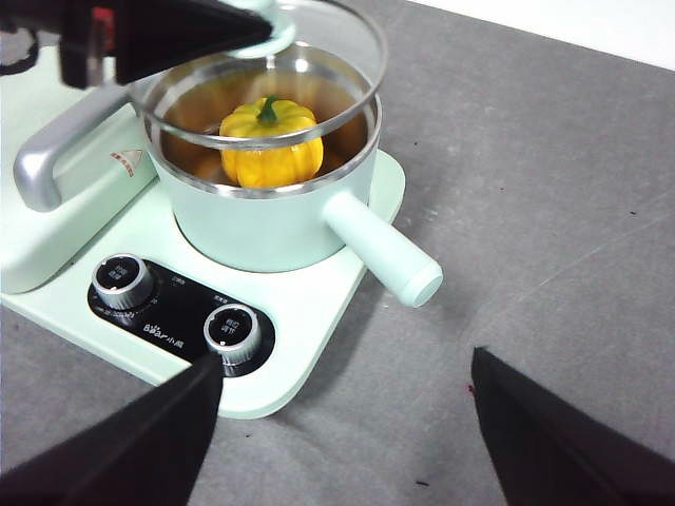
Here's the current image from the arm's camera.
Toward the pumpkin @ (x=270, y=143), the lid @ (x=316, y=53) must move in the image in this vertical direction: down.
In image terms, the vertical direction the steamer @ (x=264, y=227) must move to reach the pumpkin @ (x=270, y=143) is up.
The correct sideways move for the gripper to line up with the lid @ (x=316, y=53) is to the left.
To line up with the pumpkin @ (x=270, y=143), the gripper should sidestep left.
The sideways direction that takes the gripper toward the steamer @ (x=264, y=227) is left.
